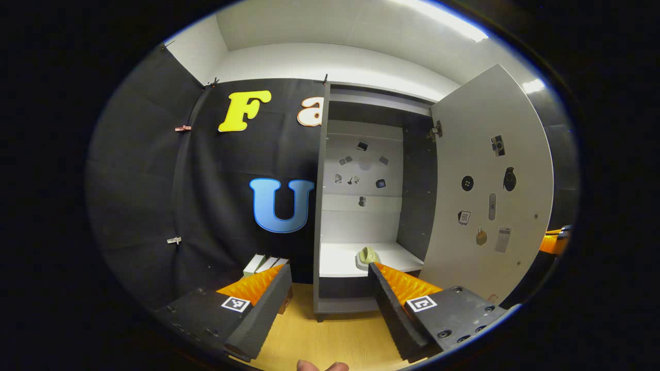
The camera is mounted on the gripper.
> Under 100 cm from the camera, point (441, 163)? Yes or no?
Yes.
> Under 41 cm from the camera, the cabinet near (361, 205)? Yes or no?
No.
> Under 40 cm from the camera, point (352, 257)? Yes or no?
No.
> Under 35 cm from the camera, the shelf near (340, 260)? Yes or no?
No.
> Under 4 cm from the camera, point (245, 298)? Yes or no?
No.
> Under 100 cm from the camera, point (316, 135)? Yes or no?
Yes.
